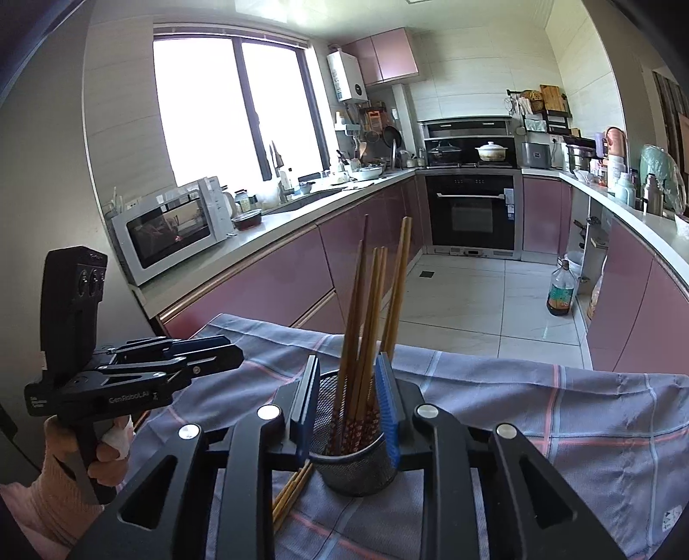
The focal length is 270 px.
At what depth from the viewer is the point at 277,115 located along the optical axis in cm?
159.1

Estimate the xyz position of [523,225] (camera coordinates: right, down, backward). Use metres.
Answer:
(1.423, -0.583, -1.712)

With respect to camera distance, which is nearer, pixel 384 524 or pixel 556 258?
pixel 384 524

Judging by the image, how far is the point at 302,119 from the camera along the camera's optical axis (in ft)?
5.943

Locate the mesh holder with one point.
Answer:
(353, 456)

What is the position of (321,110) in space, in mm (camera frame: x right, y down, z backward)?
(-208, -1615, -1859)

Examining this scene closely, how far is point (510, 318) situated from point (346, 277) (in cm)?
101.3

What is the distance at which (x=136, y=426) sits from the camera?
0.945ft

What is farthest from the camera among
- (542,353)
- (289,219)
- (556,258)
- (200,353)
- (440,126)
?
(440,126)

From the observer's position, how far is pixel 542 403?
215 millimetres

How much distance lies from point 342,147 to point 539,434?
232.4cm

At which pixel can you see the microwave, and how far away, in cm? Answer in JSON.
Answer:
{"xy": [172, 228], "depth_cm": 70.9}

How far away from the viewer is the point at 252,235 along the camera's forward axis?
85.2 cm

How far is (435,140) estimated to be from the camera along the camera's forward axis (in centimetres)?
204.8

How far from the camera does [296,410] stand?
8.0 centimetres

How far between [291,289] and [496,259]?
72.32 inches

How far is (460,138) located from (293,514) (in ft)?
8.495

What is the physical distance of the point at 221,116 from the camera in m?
1.207

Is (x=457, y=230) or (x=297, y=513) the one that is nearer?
(x=297, y=513)
